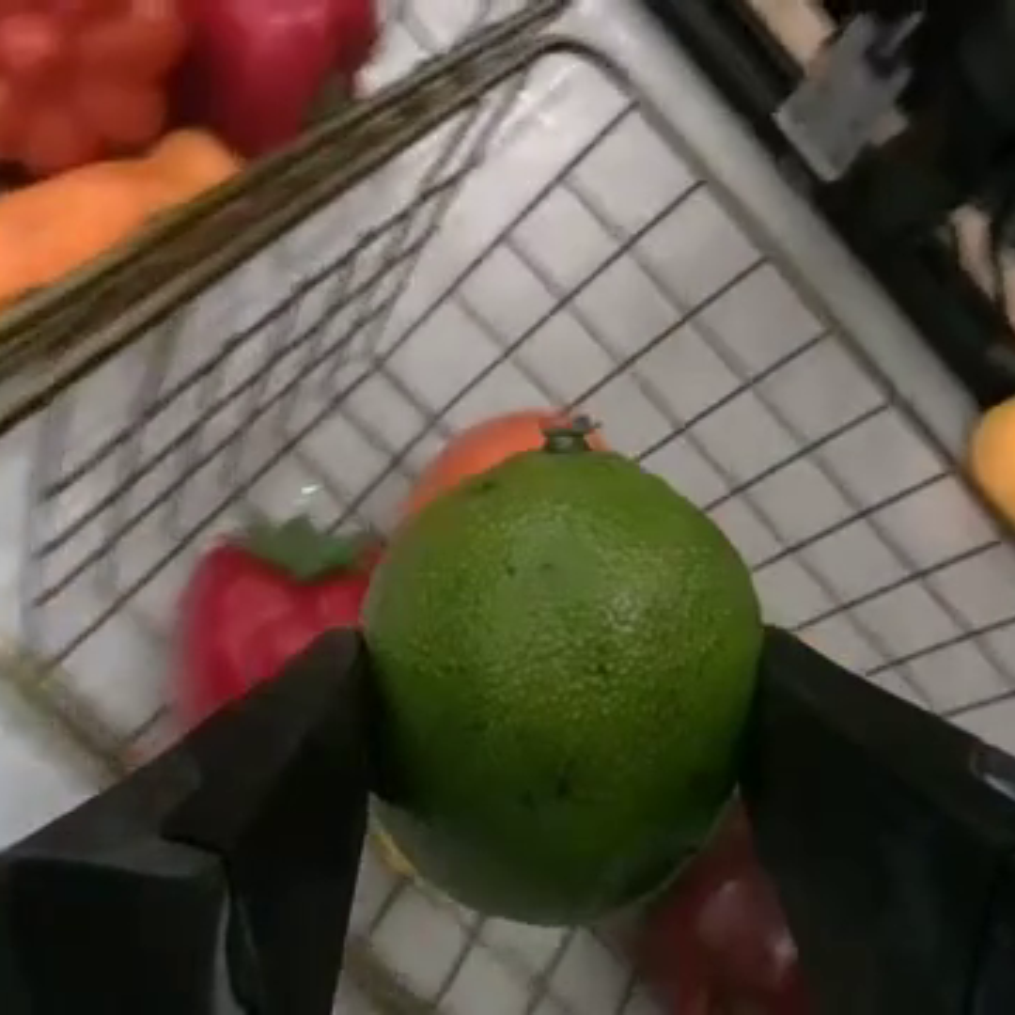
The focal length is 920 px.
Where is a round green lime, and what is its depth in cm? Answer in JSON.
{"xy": [562, 678], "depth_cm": 8.5}
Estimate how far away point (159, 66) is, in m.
0.252
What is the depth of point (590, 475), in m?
0.096
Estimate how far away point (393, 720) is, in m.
0.092
